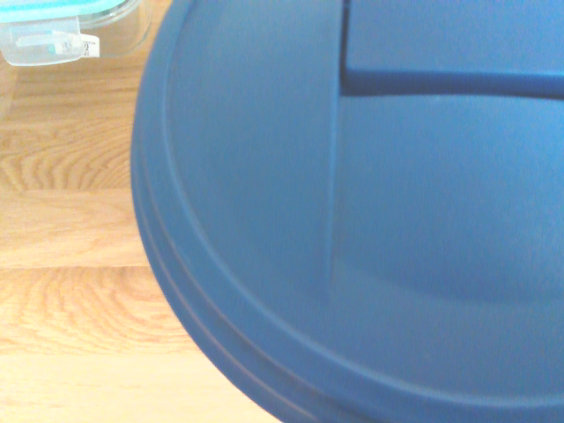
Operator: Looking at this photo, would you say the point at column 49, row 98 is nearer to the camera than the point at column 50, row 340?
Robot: No
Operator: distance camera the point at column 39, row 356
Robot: 12.1 inches
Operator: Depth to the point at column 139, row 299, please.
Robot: 12.5 inches
